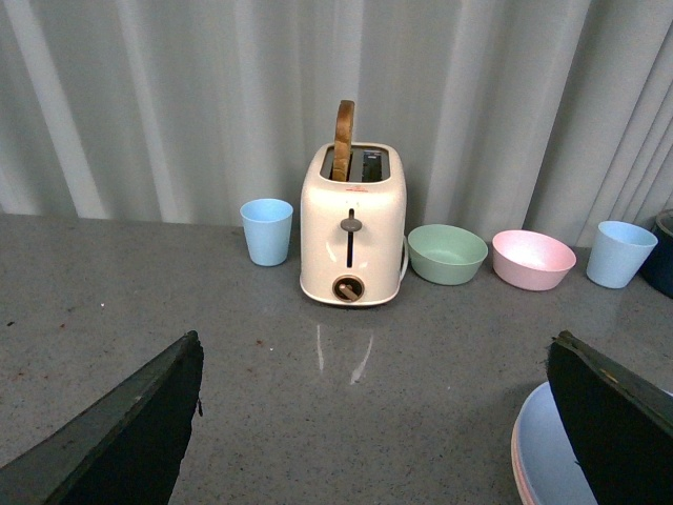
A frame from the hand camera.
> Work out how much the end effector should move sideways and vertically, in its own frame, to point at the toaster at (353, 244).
right by 1.3 centimetres / down by 16.3 centimetres
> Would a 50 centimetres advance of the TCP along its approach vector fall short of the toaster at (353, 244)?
no
